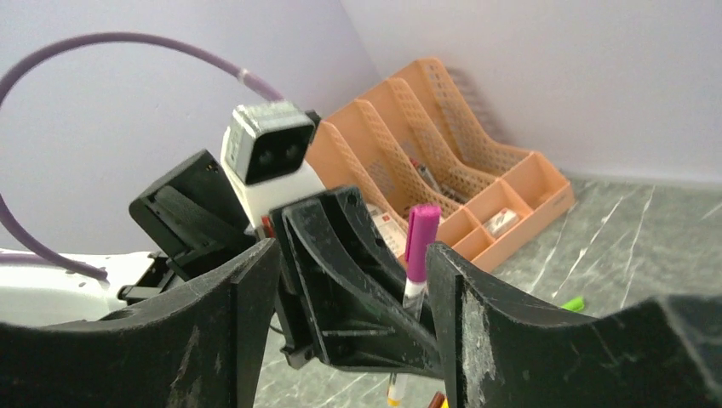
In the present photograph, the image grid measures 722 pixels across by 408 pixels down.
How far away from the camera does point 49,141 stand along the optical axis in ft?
1.949

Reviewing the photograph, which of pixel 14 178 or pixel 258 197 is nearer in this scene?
pixel 258 197

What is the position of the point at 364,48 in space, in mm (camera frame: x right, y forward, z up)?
(-7, 884, 369)

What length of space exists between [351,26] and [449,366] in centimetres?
87.8

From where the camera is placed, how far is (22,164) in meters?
0.580

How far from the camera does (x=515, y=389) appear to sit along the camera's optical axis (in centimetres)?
6.5

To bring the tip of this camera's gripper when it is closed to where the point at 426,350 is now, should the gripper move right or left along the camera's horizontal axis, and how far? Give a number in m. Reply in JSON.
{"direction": "right", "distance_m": 0.036}

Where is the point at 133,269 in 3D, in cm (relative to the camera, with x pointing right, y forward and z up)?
(-19.6, 30.7, -5.7)

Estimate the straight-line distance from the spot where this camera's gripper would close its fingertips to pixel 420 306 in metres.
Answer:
0.067

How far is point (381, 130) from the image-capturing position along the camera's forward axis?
721 mm

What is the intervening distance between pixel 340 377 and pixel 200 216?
40.6cm

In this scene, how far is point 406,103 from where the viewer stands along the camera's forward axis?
0.747 meters

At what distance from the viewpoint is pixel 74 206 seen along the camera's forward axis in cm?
62.1

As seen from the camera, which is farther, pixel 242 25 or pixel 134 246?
pixel 242 25

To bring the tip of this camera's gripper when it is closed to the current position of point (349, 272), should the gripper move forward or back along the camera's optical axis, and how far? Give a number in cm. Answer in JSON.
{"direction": "forward", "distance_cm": 5.4}

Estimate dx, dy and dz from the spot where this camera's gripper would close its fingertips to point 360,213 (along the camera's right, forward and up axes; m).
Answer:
(0.001, 0.082, 0.012)

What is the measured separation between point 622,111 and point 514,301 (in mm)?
617

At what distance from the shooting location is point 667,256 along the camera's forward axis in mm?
465

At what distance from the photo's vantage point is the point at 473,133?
746 mm

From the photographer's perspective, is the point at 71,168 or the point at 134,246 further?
the point at 134,246

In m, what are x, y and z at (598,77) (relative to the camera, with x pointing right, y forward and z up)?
(0.347, 0.550, 0.188)

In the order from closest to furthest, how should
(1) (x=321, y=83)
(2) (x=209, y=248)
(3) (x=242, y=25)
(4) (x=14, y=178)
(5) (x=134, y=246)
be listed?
(2) (x=209, y=248)
(4) (x=14, y=178)
(5) (x=134, y=246)
(3) (x=242, y=25)
(1) (x=321, y=83)

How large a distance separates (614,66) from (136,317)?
2.101ft

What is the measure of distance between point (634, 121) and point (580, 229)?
0.599 feet

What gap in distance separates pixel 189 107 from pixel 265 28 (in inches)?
8.87

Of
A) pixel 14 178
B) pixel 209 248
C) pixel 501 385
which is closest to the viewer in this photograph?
pixel 501 385

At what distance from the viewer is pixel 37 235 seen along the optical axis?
0.600 metres
